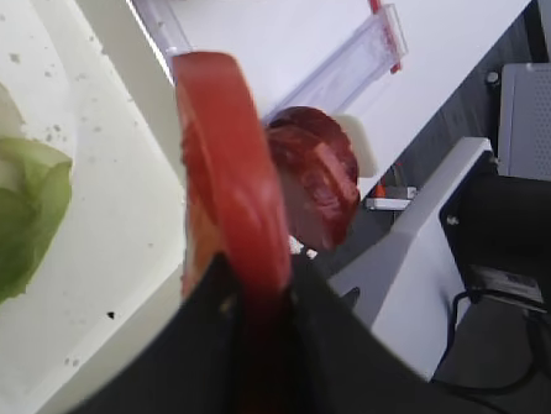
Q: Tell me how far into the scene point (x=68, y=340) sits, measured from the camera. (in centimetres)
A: 26.6 centimetres
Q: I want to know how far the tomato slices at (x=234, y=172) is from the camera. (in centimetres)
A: 10.4 centimetres
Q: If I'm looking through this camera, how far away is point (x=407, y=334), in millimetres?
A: 476 millimetres
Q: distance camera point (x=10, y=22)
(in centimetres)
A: 22.7 centimetres
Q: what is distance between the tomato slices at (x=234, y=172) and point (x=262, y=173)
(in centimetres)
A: 0.5 centimetres
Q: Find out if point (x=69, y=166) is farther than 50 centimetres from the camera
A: no
